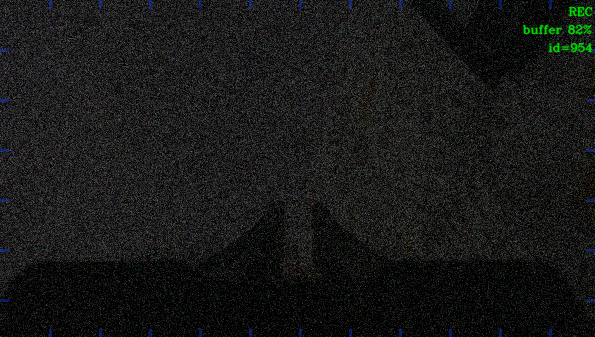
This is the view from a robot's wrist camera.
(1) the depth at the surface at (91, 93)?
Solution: Around 58.0 cm
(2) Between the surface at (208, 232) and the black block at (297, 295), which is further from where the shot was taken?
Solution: The surface at (208, 232)
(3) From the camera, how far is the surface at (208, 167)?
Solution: Around 74.3 cm
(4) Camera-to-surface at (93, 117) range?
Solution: Around 61.3 cm
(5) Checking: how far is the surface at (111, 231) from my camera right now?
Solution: Around 85.6 cm
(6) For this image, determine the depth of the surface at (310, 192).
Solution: Around 77.2 cm
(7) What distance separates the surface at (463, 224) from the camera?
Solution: Around 23.5 cm
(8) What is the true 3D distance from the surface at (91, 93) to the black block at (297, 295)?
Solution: Around 67.1 cm
